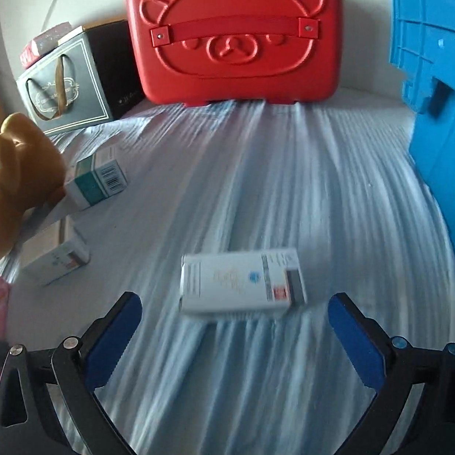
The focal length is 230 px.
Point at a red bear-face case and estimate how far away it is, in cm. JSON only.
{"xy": [235, 38], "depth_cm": 19.8}
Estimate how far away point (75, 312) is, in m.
0.122
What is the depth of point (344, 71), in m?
0.333
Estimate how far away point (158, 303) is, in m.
0.126
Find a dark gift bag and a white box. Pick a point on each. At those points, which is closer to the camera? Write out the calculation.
Dark gift bag: pixel (67, 86), depth ~ 24.5 cm
White box: pixel (241, 284), depth ~ 10.5 cm
Compare the depths: 10.5 < 24.5
Answer: white box
